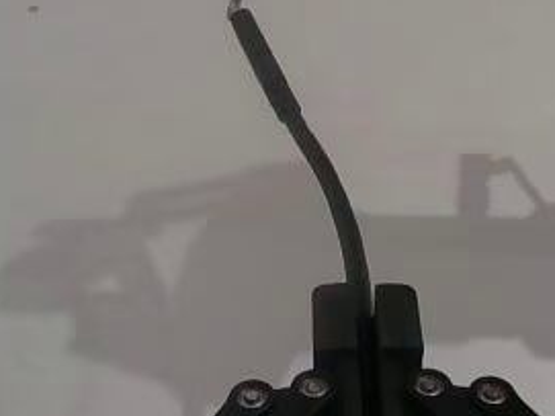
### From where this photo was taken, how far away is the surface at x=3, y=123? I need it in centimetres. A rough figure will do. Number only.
38

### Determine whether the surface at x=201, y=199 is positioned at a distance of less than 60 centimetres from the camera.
yes

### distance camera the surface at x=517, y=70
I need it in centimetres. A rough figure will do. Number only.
36

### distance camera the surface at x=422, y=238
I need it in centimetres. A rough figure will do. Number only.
31

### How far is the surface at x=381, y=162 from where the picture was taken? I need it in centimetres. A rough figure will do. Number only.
34

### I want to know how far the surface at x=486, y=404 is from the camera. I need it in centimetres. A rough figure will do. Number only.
14

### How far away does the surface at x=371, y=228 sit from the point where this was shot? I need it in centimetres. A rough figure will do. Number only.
31

